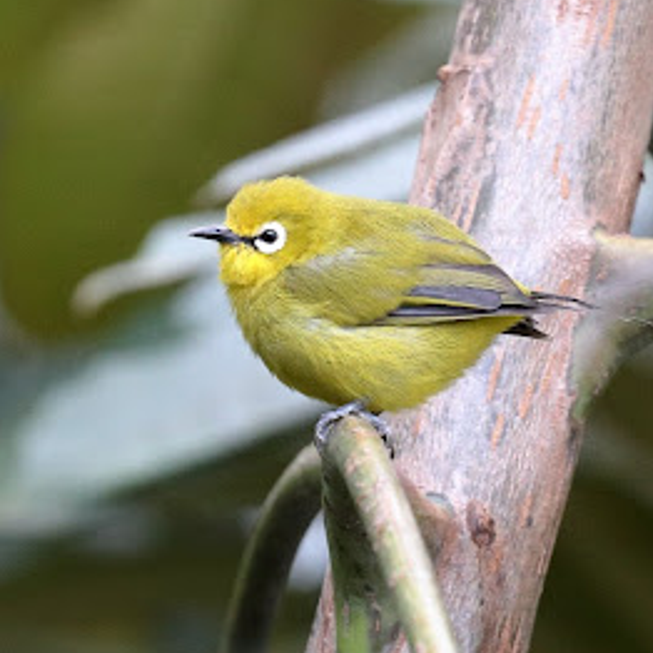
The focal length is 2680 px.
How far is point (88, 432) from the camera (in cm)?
92.8
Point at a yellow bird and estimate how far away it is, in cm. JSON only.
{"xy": [362, 292], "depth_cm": 71.2}
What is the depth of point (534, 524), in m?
0.560
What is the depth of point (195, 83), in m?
1.229
